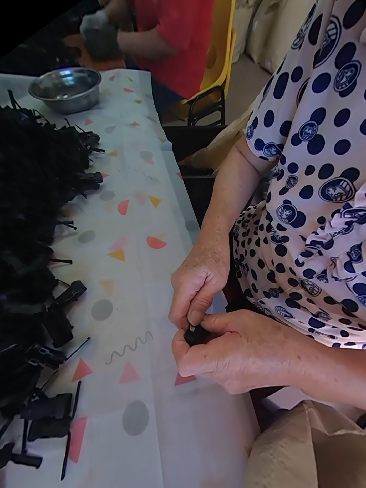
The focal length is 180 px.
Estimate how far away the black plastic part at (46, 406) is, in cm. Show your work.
Endpoints: (21, 412), (70, 405)
Real size ≈ 6.2 cm
Apparent size = √((70 − 21)² + (412 − 405)²) = 49 px
Distance from the camera = focal length × real size ÷ apparent size = 180 × 6.2 ÷ 49 = 22.8 cm
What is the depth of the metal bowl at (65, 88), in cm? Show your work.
Endpoints: (28, 91), (101, 79)
Real size ≈ 24.9 cm
Apparent size = √((101 − 28)² + (91 − 79)²) = 74 px
Distance from the camera = focal length × real size ÷ apparent size = 180 × 24.9 ÷ 74 = 60.6 cm
